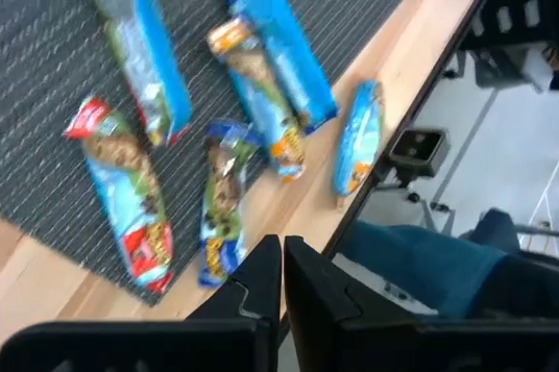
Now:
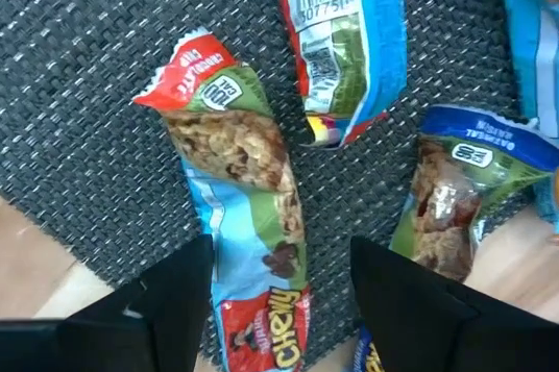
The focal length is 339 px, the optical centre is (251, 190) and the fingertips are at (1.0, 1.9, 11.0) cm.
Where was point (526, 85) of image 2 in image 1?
[247, 109]
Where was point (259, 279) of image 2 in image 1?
[140, 218]
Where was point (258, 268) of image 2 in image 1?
[137, 212]
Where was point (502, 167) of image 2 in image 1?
[242, 145]
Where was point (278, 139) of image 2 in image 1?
[138, 144]
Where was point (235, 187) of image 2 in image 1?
[119, 171]
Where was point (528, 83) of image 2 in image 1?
[248, 108]
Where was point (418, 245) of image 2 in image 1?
[216, 189]
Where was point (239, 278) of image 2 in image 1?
[128, 221]
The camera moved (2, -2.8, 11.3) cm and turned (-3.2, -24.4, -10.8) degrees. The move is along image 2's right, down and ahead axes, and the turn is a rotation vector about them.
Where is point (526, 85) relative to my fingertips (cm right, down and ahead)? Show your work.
In image 1: (247, 109)
Lens distortion: small
Without the rotation = (247, 109) rotated by (3.2, 24.4, 10.8) degrees = (420, 95)
Shift in x = 420 - 526 = -106 px
Pixels from centre = 420 - 251 = 169 px
Depth = (focal length · move right - pixels from centre · move ahead) / shift = (339 · 2 - 169 · 11.3) / (-106) = (678 - 1909.7) / (-106) = -1231.7 / (-106) = 11.6 cm
Right of the camera ≈ 9.6 cm
Down from the camera ≈ -3.6 cm
From the fingertips = (right, down, depth) - fingertips = (9.6, -3.6, 11.6) - (1.0, 1.9, 11.0) = (8.6, -5.5, 0.6) cm
Between the fingers? no
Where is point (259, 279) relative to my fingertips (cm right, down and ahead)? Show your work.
In image 1: (140, 218)
Lens distortion: small
Without the rotation = (140, 218) rotated by (3.2, 24.4, 10.8) degrees = (286, 191)
Shift in y = 191 - 279 = -88 px
Pixels from centre = 191 - 190 = 1 px
Depth = (focal length · move down - pixels from centre · move ahead) / shift = (339 · (-2.8) - 1 · 11.3) / (-88) = (-949.2 - 11.3) / (-88) = -960.5 / (-88) = 10.9 cm
Right of the camera = (x - centre x) · depth / focal length = (259 - 251) · 10.9 / 339 = 0.3 cm
Down from the camera = (y - centre y) · depth / focal length = (279 - 190) · 10.9 / 339 = 2.9 cm
From the fingertips = (right, down, depth) - fingertips = (0.3, 2.9, 10.9) - (1.0, 1.9, 11.0) = (-0.7, 1.0, -0.1) cm
Between the fingers? yes
